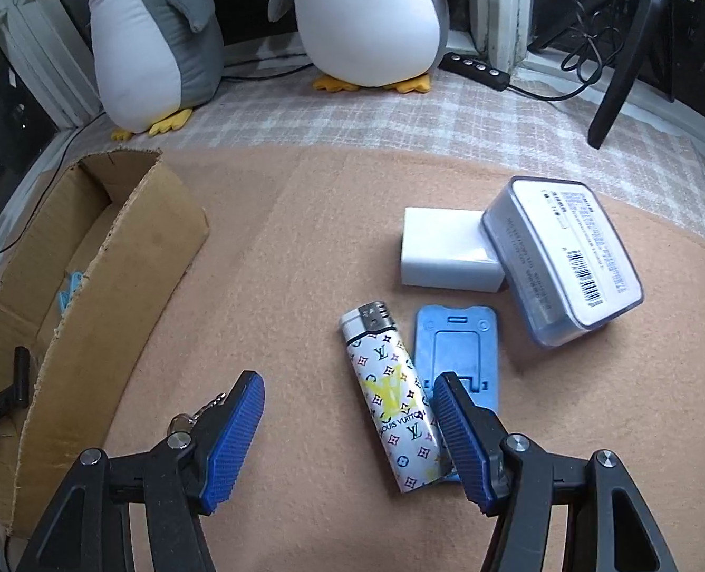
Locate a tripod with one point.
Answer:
(625, 52)

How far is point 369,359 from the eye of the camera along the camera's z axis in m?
0.130

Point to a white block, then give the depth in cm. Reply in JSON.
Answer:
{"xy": [446, 256], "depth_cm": 13.5}

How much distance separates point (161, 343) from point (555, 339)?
0.199m

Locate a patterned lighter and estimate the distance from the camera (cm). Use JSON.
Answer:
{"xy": [394, 401], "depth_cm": 11.7}

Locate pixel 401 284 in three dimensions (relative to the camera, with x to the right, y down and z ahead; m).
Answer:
(0.023, -0.001, 0.152)

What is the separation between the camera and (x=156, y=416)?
5.72 inches

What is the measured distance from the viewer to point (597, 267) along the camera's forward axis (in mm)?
107

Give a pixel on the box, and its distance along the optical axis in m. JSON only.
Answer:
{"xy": [97, 305], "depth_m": 0.121}

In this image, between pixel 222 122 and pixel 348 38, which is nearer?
pixel 348 38

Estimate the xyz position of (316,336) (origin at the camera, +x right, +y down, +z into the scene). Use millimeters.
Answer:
(-17, 24, 153)

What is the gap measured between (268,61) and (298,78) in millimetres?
80

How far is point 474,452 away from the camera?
73 millimetres

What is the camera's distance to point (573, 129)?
7.65 inches

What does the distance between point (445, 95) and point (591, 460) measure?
26.5 cm

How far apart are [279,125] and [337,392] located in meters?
0.215

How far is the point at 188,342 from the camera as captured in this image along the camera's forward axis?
0.163 metres

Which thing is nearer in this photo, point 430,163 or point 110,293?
point 110,293

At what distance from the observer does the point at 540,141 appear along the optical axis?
7.50 inches

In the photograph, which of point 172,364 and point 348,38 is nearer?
point 172,364

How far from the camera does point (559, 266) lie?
0.335 ft

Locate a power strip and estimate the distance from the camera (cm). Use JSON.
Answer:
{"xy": [475, 65], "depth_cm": 23.3}

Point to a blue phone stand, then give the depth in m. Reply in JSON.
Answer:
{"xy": [457, 354], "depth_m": 0.132}
